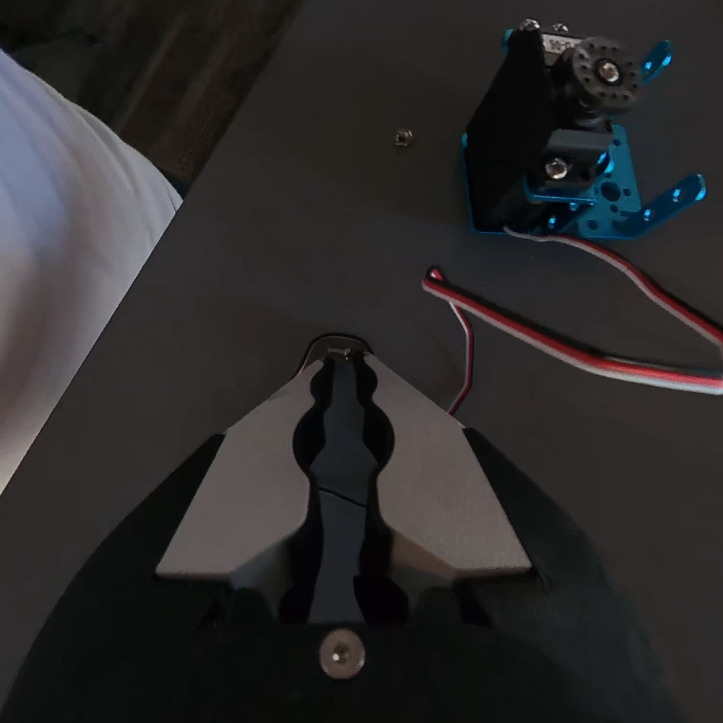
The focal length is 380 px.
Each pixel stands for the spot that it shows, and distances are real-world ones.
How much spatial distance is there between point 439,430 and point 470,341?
0.217 ft

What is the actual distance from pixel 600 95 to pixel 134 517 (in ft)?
0.475

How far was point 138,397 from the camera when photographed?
0.531 ft

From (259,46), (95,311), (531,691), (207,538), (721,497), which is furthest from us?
(259,46)

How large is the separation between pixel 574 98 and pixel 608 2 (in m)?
0.106

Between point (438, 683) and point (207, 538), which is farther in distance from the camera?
point (207, 538)

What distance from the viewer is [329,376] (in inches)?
5.06

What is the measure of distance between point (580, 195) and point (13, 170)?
0.231m

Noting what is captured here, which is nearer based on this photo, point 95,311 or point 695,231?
point 695,231

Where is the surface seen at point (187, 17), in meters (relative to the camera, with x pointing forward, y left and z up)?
(1.425, 0.619, 1.196)

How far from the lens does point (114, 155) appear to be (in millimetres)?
249

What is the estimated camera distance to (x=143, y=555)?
6.2 cm

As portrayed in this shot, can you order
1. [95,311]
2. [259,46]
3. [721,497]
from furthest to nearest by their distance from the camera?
[259,46] → [95,311] → [721,497]

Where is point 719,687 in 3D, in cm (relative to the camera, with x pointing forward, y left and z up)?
(12.7, -12.6, -11.7)

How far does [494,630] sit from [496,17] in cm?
21.8

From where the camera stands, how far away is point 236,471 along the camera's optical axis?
8.1 centimetres

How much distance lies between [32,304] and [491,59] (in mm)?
233

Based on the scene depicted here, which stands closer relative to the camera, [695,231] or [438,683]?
[438,683]

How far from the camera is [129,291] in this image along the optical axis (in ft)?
0.556

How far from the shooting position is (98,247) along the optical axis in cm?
21.3

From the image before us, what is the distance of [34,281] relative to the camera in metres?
0.178

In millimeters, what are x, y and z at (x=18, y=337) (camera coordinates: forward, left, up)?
(175, 163, 10)

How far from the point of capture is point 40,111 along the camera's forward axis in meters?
0.199
